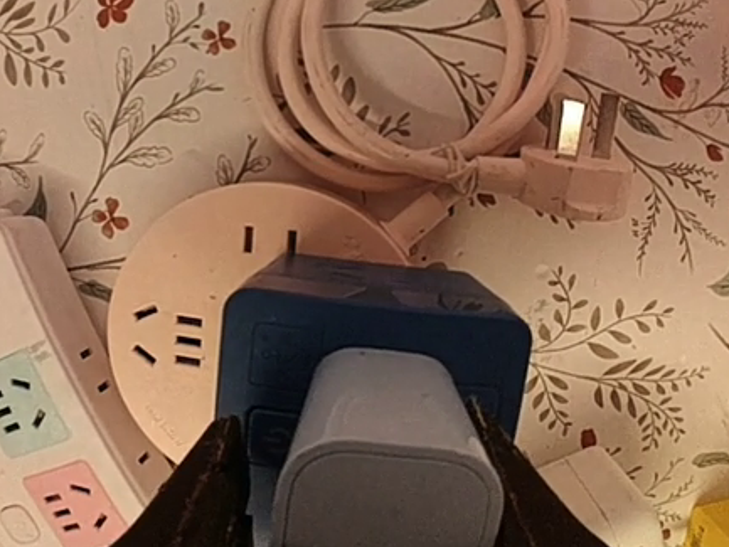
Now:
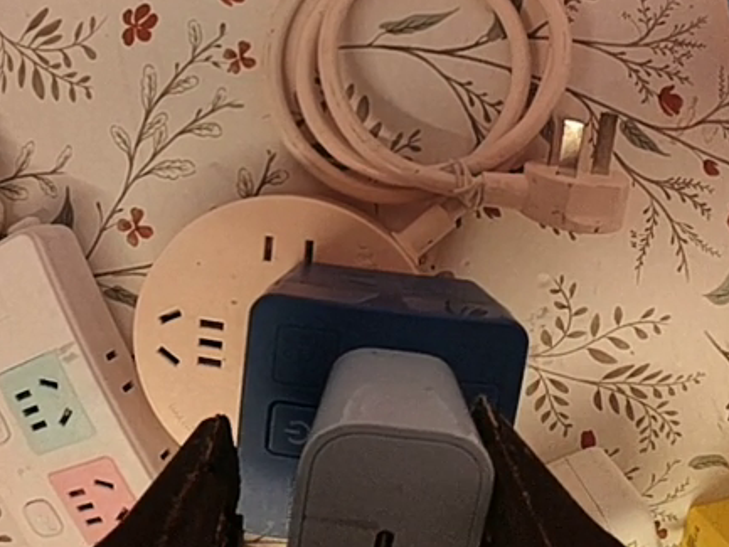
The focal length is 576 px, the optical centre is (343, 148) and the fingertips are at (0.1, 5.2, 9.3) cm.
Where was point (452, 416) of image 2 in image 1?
[452, 427]
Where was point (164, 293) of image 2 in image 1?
[139, 288]
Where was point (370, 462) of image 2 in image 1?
[358, 484]
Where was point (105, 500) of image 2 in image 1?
[82, 506]
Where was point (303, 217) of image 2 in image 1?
[286, 206]
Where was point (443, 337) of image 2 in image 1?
[437, 335]
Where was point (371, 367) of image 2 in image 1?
[359, 370]
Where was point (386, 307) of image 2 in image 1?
[374, 301]
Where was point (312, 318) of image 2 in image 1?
[294, 315]
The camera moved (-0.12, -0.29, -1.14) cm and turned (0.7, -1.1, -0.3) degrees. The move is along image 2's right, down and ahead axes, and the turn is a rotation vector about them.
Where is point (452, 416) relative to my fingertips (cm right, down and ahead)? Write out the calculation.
In image 1: (452, 427)
Lens distortion: noticeable, but triangulation still works here
Corrected for the turn = (452, 427) rotated by (-0.7, 1.1, 0.3) degrees = (463, 437)
Disparity in y = 437 − 416 = 21 px
Pixels from centre = 437 − 148 = 289 px
Depth = (focal length × move down − pixels from centre × move ahead) / disparity = (576 × (-0.29) − 289 × (-1.14)) / 21 = (-167.04 − (-329.46)) / 21 = 162.42 / 21 = 7.7 cm
Right of the camera ≈ 1.6 cm
Down from the camera ≈ 3.9 cm
Offset = (right, down, depth) − fingertips = (1.6, 3.9, 7.7) − (0.1, 5.2, 9.3) = (1.5, -1.3, -1.6) cm
If I closed now, would that point be between the fingertips? no
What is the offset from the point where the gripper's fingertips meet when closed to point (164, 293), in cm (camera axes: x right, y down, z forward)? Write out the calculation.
In image 1: (139, 288)
Lens distortion: too large to triangulate
Depth by eye ≈ 17.6 cm
Right of the camera ≈ -5.8 cm
Down from the camera ≈ 4.7 cm
Offset = (right, down, depth) − fingertips = (-5.8, 4.7, 17.6) − (0.1, 5.2, 9.3) = (-5.9, -0.5, 8.3) cm
If I closed now, would that point be between the fingertips? no
